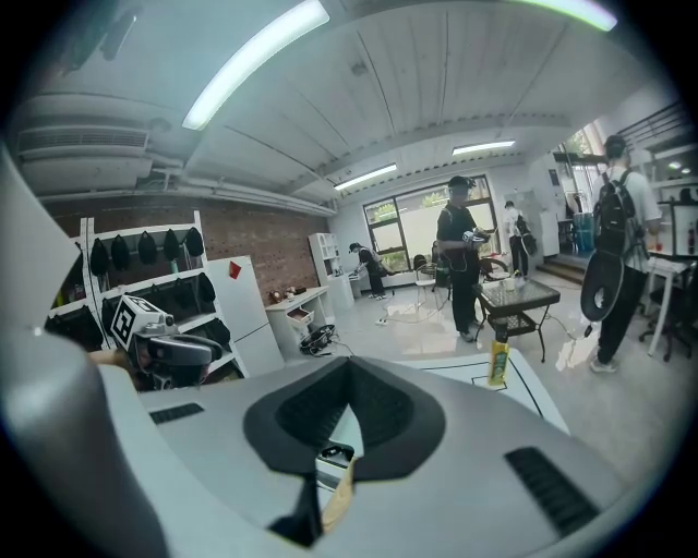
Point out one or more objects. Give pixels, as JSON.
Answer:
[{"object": "handle", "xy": [340, 498]}]

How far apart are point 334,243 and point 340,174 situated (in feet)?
5.881

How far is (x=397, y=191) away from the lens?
4.067 metres

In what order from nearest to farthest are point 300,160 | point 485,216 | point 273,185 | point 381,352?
1. point 381,352
2. point 300,160
3. point 273,185
4. point 485,216

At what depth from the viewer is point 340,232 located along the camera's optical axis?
469.2 centimetres

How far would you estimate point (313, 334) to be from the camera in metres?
2.546

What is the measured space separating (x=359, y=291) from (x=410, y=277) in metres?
1.399

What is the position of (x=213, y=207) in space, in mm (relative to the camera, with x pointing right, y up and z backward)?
(-1944, 992, -1863)

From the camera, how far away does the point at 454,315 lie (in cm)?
172.2

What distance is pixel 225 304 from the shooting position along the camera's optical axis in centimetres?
140.3

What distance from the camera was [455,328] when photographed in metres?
1.895

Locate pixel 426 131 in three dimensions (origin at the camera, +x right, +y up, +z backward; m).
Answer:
(1.177, 2.204, -1.870)

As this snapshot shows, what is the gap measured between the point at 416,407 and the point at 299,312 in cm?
254.6

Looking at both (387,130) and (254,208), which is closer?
(387,130)

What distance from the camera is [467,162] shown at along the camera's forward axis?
3031 millimetres

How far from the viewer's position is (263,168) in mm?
2180

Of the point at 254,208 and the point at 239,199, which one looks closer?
the point at 239,199

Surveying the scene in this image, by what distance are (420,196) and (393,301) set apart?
2861 mm
